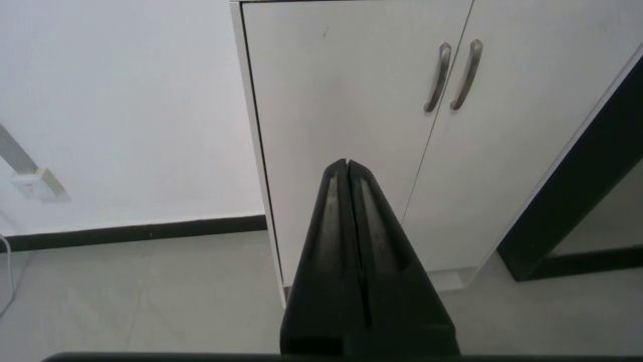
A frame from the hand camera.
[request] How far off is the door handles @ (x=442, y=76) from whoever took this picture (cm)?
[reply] Approximately 37.8 cm
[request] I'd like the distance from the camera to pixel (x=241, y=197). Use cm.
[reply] Approximately 88.1 cm
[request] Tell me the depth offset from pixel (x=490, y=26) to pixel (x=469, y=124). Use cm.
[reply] Approximately 9.9 cm
